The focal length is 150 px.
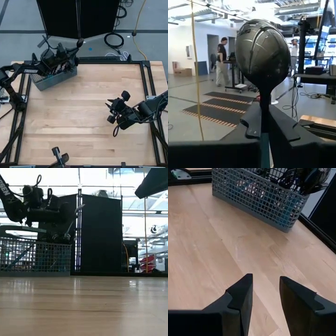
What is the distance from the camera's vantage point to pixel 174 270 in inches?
12.76

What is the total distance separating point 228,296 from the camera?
0.070 meters

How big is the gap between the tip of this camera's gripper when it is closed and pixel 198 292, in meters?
0.235

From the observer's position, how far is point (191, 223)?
1.404ft

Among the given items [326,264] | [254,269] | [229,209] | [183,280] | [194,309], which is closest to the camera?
[194,309]

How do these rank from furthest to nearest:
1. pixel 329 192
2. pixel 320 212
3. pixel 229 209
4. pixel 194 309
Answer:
pixel 320 212, pixel 329 192, pixel 229 209, pixel 194 309

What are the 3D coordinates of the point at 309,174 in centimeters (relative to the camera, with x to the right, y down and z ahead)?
(13.9, -18.8, 36.6)

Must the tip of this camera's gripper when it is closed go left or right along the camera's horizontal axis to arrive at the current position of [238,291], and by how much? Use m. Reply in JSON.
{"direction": "left", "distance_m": 0.018}

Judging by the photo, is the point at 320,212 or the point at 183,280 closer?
the point at 183,280

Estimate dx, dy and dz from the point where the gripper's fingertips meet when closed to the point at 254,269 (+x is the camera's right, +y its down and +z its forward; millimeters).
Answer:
(-5, 24, 257)

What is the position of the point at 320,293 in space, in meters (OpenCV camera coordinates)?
(0.164, 0.099, 0.358)

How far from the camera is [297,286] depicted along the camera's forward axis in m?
0.082

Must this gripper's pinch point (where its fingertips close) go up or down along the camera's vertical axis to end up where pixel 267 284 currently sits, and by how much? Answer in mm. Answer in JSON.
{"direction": "down", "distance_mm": 55}

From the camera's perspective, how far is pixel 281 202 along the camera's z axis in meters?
0.430

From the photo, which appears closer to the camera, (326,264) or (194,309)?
(194,309)

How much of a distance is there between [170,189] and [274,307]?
50.6 centimetres

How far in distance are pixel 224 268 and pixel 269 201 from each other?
241mm

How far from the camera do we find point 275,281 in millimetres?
356

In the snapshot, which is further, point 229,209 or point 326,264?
point 229,209

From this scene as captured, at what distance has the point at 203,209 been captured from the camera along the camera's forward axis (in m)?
0.480

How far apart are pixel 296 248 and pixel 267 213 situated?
0.466ft

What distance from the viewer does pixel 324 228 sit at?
1558 millimetres

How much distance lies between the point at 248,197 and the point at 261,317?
0.350 metres

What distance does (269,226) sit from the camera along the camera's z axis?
491mm

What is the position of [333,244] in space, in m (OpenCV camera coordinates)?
(0.255, -0.024, 0.472)

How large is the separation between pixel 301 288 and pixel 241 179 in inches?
17.42

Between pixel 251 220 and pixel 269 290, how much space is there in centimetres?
24.7
